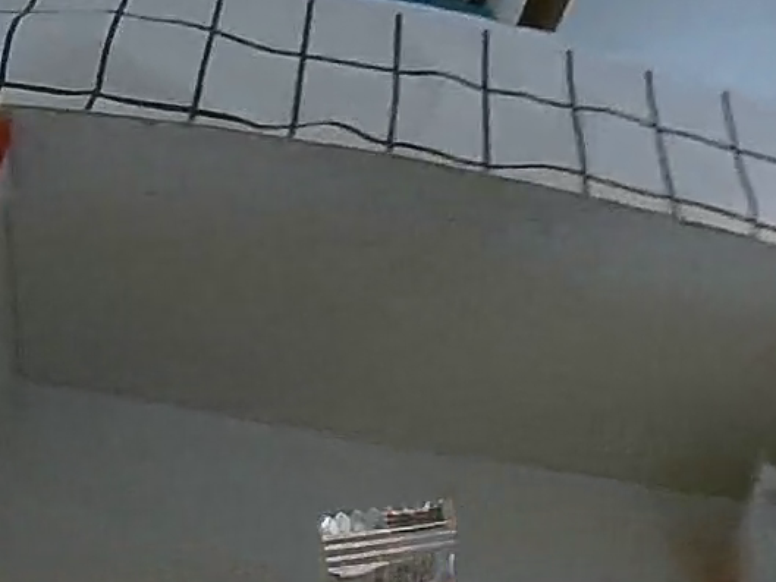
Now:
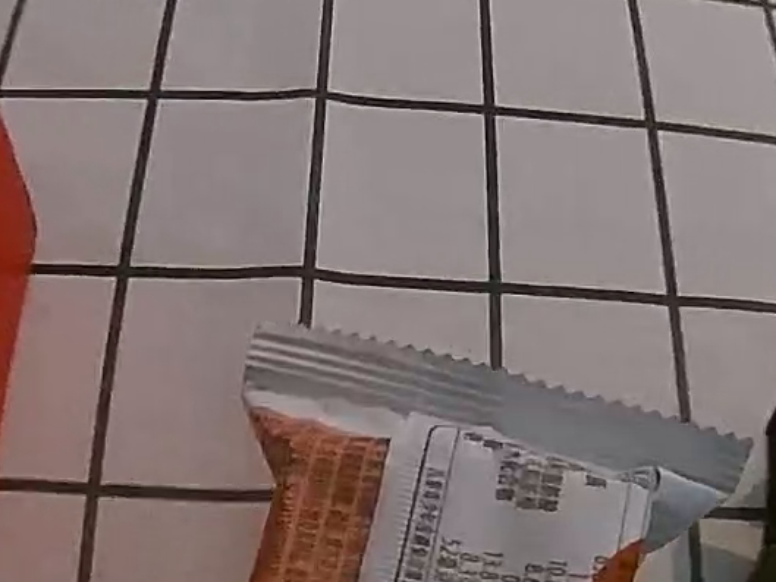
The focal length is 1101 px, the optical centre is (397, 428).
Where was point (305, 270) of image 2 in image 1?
out of view
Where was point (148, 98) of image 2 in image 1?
out of view
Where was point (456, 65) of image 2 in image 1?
out of view
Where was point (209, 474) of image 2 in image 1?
out of view
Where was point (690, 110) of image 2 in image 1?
out of view
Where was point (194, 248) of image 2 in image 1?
out of view
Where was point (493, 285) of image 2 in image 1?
out of view
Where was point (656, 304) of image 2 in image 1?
out of view
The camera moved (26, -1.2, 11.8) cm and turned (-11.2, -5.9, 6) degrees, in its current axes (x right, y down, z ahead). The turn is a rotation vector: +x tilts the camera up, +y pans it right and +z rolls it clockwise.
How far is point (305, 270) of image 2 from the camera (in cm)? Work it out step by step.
In image 1: out of view, so can't triangulate
Depth: about 21.8 cm
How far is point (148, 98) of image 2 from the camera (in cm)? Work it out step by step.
In image 1: out of view, so can't triangulate
Depth: about 23.2 cm
